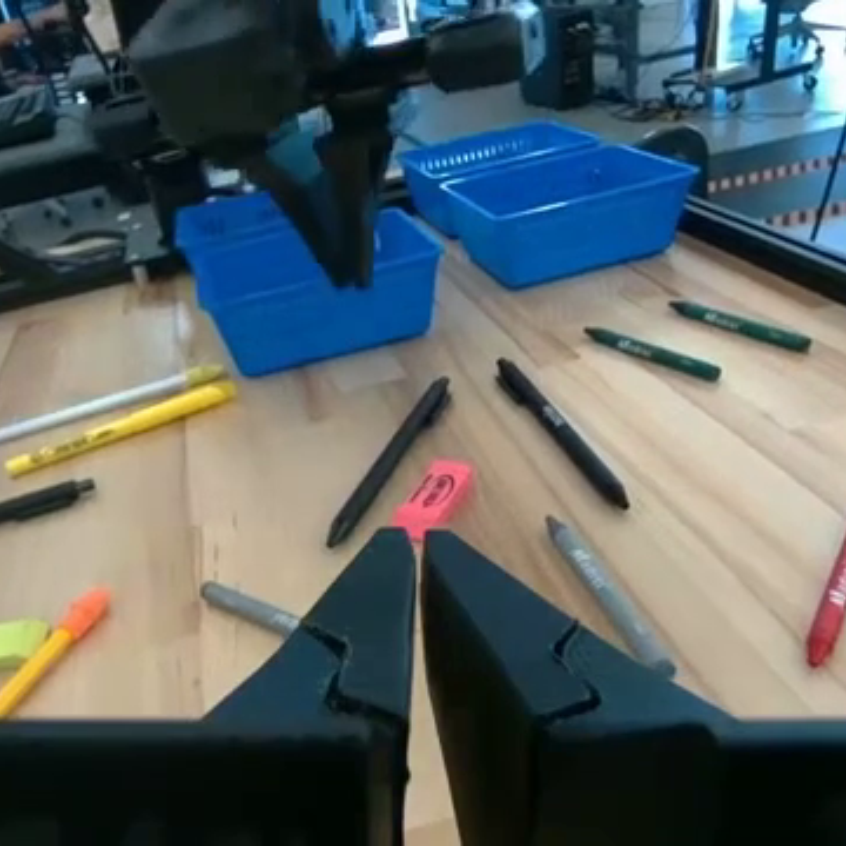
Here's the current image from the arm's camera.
Along the tool axis, the pink eraser sits beyond the tool tip by 21cm.
Along the tool axis, the black pen located at (55, 497) sits beyond the tool tip by 26cm.
Along the tool axis, the red crayon located at (837, 595) sits beyond the tool tip by 13cm.
Horizontally, the red crayon located at (837, 595) is offset from the gripper to the right.
The lateral offset of the pink eraser from the gripper fingertips is 3cm to the right.
The arm's lateral step to align the jaws with the black pen located at (55, 497) is 16cm to the left.
